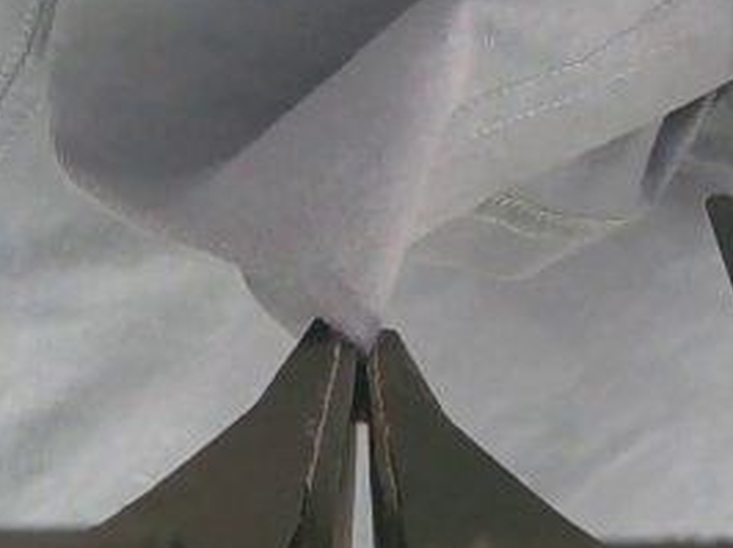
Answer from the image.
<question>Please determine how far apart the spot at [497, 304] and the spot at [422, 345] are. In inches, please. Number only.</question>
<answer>0.8</answer>
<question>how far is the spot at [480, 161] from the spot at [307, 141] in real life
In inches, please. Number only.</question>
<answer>1.2</answer>
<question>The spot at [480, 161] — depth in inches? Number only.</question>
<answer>6.8</answer>
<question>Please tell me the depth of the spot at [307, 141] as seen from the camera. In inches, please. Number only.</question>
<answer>6.2</answer>
